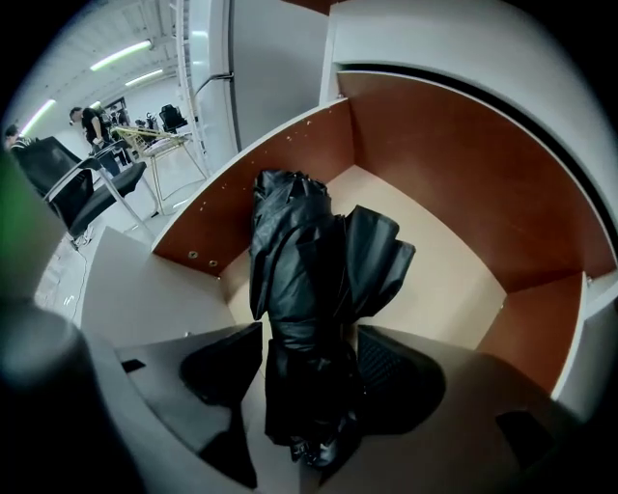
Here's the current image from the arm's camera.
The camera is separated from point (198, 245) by 5.3 inches.
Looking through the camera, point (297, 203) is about 3.6 inches away.
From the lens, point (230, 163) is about 4.2 inches away.
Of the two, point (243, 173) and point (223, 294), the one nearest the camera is point (243, 173).
